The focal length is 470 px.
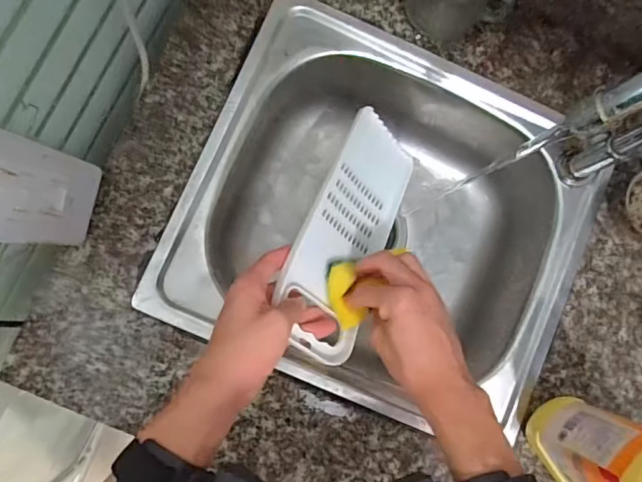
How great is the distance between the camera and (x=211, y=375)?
32.5 cm

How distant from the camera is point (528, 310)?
0.49m

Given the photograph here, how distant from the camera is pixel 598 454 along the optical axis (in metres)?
0.36

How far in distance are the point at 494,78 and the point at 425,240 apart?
21.2 cm

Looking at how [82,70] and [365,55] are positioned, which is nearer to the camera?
[82,70]

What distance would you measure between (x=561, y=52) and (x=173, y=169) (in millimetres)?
434

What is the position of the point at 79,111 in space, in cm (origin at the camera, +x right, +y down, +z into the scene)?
(-22.9, -12.3, 44.5)

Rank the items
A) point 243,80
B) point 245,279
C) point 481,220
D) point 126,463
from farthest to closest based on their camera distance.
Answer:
point 481,220 → point 243,80 → point 245,279 → point 126,463

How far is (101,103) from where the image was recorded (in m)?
0.47

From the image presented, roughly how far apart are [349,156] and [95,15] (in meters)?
0.26

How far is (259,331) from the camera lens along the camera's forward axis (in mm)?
340

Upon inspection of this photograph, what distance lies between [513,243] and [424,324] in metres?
0.26

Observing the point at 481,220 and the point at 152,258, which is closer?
the point at 152,258

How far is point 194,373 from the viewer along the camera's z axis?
327 mm

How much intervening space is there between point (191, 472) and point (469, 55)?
0.47 meters

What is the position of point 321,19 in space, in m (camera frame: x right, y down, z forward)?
(0.001, -0.231, 0.488)

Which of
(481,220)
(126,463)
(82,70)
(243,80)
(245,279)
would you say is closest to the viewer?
(126,463)

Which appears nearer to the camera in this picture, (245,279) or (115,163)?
(245,279)

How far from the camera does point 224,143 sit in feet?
1.55

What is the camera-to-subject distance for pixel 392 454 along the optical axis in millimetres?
463

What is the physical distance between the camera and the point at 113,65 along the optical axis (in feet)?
1.53

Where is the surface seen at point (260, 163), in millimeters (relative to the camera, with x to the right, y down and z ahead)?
(-74, -95, 573)

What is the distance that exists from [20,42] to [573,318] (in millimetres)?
552
